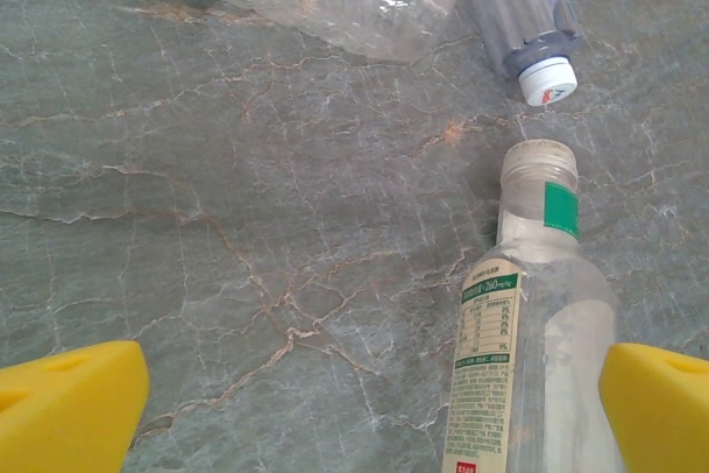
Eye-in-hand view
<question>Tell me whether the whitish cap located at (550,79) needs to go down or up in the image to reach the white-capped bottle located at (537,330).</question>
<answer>Down</answer>
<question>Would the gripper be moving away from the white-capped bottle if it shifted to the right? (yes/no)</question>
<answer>No</answer>
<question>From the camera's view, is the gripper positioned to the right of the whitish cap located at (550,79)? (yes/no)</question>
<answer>No</answer>
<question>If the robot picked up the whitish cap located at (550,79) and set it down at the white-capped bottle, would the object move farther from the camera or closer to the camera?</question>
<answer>Closer</answer>
